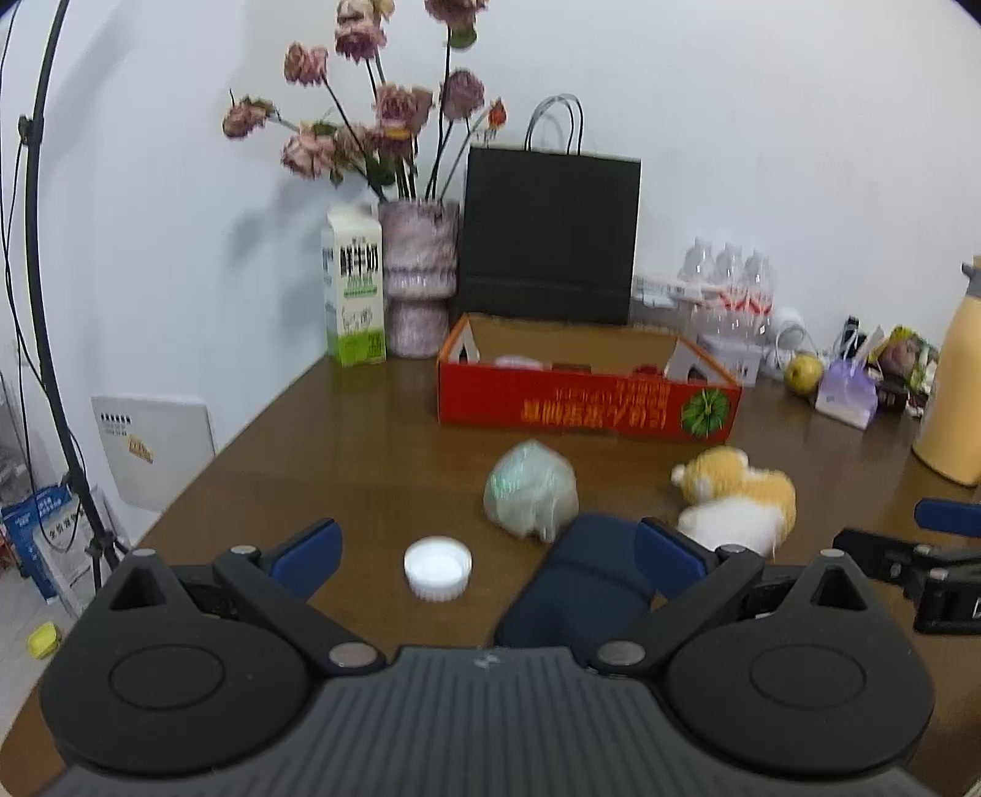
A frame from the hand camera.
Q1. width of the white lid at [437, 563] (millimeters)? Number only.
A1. 41

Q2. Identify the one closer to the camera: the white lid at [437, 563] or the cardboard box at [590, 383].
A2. white lid

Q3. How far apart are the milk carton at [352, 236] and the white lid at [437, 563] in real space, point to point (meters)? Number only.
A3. 0.491

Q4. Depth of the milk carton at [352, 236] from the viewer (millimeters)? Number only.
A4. 592

